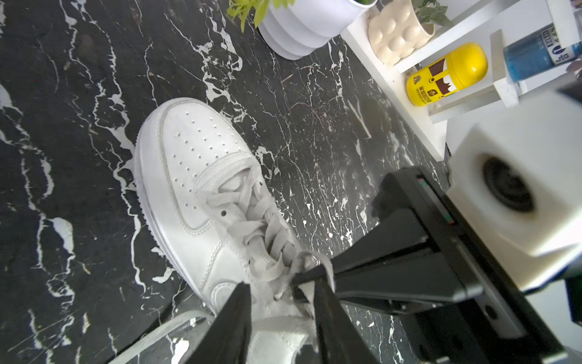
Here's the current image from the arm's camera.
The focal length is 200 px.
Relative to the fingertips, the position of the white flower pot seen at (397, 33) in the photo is higher.
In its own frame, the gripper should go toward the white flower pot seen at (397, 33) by 0.204 metres to the right and 0.140 metres up.
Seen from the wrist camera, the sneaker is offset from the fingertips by 0.043 metres to the left.
